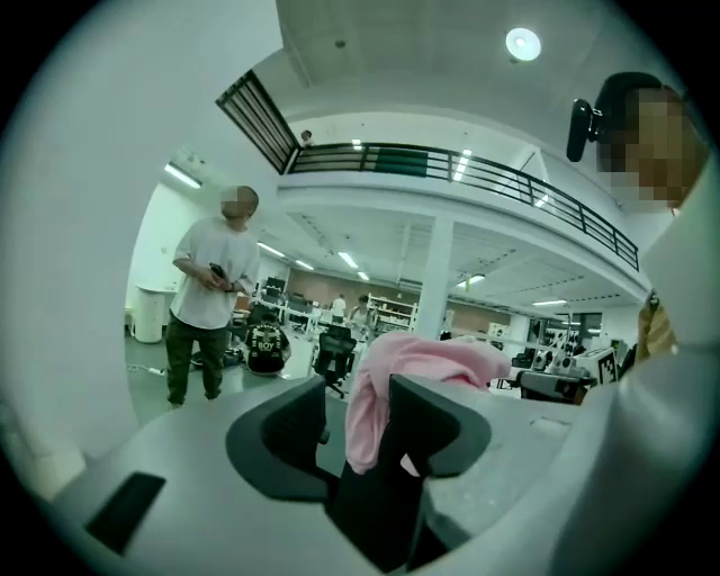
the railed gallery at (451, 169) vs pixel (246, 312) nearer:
the railed gallery at (451, 169)
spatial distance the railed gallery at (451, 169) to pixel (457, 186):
0.60 m
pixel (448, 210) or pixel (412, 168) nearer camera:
pixel (448, 210)
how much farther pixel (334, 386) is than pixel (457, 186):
0.79 m
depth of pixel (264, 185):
2.26 m
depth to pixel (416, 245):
3.49 m
